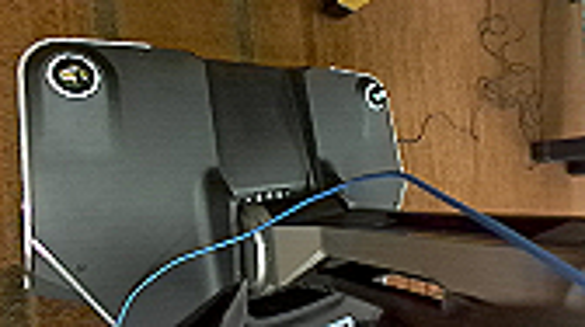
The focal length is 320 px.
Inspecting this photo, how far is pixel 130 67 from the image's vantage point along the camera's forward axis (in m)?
0.435

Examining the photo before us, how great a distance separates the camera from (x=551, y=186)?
6.493 ft

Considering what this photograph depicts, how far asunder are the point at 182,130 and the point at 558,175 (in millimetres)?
2483

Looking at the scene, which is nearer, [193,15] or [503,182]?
[193,15]

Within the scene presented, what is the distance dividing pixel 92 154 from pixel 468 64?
1583 mm

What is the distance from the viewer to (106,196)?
1.297ft

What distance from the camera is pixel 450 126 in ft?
4.491

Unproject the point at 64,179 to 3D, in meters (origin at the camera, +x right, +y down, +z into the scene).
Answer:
(-0.272, 0.018, 0.378)

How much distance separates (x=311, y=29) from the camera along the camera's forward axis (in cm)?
96.7

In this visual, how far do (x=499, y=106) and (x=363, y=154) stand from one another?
54.40 inches

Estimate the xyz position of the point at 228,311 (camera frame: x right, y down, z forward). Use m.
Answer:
(-0.021, 0.049, 0.105)

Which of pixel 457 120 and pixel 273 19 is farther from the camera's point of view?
pixel 457 120

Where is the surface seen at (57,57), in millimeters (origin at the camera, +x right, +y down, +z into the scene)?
(-283, -129, 381)

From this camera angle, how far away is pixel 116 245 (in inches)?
15.32

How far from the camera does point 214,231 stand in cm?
43.0

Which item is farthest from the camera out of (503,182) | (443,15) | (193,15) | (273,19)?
(503,182)

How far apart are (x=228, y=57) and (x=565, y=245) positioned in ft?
2.537

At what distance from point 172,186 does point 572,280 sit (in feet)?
1.346

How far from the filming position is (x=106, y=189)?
1.303 ft

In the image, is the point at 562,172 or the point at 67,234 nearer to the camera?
the point at 67,234

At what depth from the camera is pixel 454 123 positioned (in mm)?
1384

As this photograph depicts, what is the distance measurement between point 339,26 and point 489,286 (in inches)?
38.78

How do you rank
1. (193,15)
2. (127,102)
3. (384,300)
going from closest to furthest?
(384,300) < (127,102) < (193,15)
